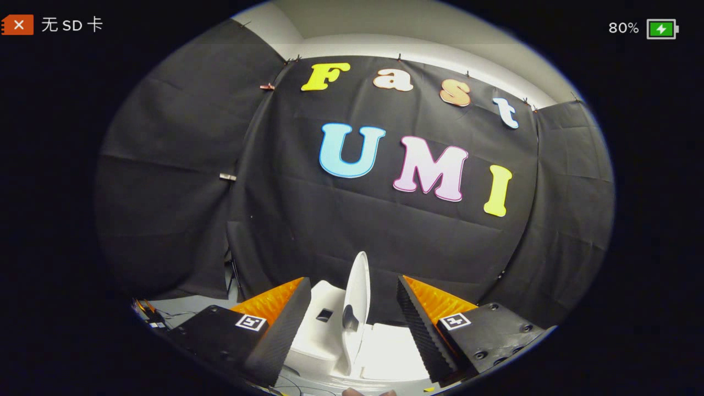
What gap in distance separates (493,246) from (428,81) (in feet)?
4.13

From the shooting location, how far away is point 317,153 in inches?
37.12

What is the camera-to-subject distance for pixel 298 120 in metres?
0.94

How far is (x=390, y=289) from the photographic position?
961mm

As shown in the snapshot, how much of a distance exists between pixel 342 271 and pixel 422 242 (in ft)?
1.69

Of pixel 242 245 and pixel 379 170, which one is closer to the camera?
pixel 379 170

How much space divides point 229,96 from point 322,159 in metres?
0.74

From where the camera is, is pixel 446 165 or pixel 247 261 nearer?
pixel 446 165

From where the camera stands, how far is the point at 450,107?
0.80 m

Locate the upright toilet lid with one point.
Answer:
(358, 297)

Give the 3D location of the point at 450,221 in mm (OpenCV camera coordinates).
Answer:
(507, 133, 860)

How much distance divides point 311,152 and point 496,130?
1.17 m

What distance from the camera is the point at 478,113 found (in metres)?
0.77

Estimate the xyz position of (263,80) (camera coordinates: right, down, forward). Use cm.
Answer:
(-61.9, -91.2, 76.6)

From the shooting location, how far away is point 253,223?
1.05 metres

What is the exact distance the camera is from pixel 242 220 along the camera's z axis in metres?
1.01

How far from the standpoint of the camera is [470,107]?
0.78m
